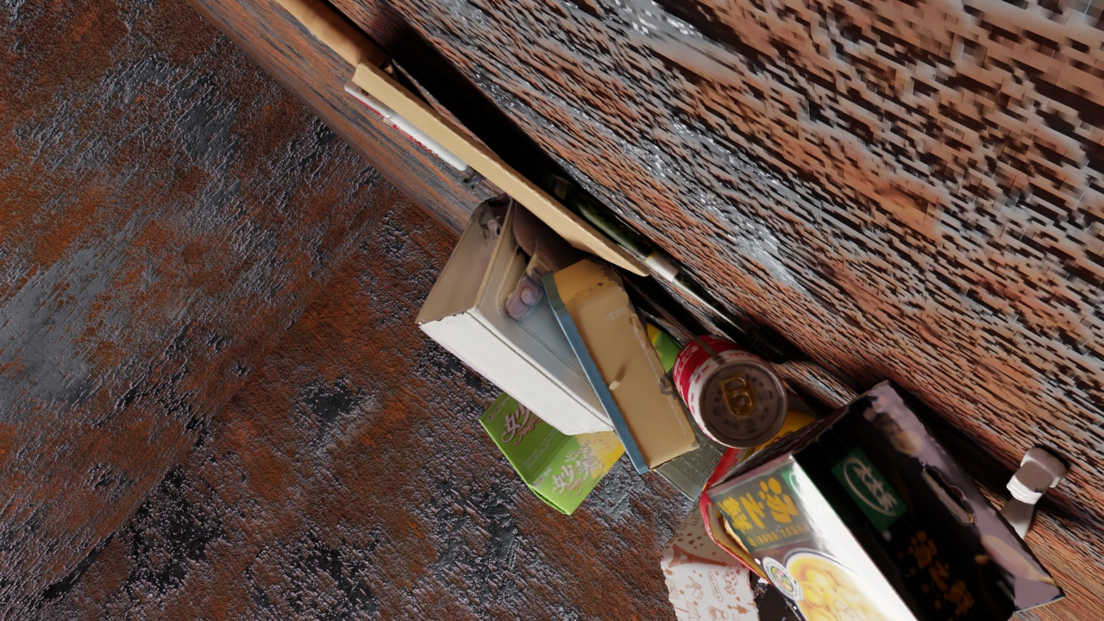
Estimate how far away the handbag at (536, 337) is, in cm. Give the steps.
Edge pixels: (426, 296), (613, 429)
Physical size parallel to the image plane ≈ 20.7 cm
Size in the image = sqrt((613 - 426)^2 + (429 - 296)^2) = 229 px
Focal length ≈ 790 px
Distance = focal length * physical size / size in the image = 790 * 20.7 / 229 = 71.4 cm
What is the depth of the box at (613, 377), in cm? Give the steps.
Edge pixels: (570, 264), (672, 460)
Physical size parallel to the image plane ≈ 17.5 cm
Size in the image = sqrt((672 - 570)^2 + (460 - 264)^2) = 221 px
Distance = focal length * physical size / size in the image = 790 * 17.5 / 221 = 62.6 cm
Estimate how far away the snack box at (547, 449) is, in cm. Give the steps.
Edge pixels: (648, 323), (518, 475)
Physical size parallel to the image plane ≈ 21.9 cm
Size in the image = sqrt((648 - 518)^2 + (475 - 323)^2) = 200 px
Distance = focal length * physical size / size in the image = 790 * 21.9 / 200 = 86.5 cm
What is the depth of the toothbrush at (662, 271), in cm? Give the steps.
Edge pixels: (543, 179), (787, 359)
Physical size parallel to the image plane ≈ 17.6 cm
Size in the image = sqrt((787 - 543)^2 + (359 - 179)^2) = 303 px
Distance = focal length * physical size / size in the image = 790 * 17.6 / 303 = 45.9 cm
